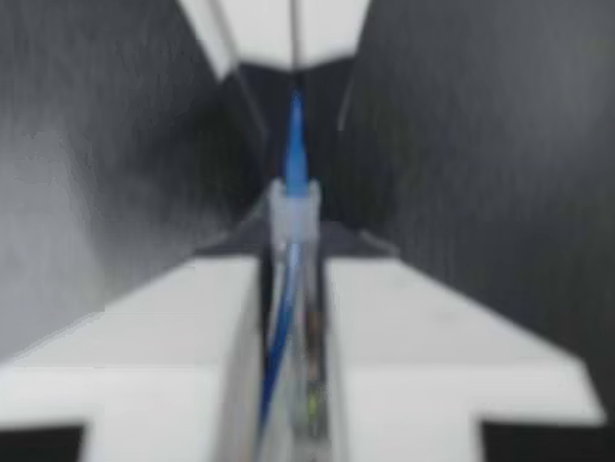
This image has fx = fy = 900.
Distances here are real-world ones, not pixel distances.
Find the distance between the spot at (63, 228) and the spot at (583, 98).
Around 0.190 meters
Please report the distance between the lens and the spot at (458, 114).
Around 0.322 meters
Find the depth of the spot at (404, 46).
Around 0.329 meters
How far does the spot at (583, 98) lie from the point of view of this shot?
Around 0.329 meters
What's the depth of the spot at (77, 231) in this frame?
Around 0.298 meters
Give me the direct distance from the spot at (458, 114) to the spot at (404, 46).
Around 0.032 meters
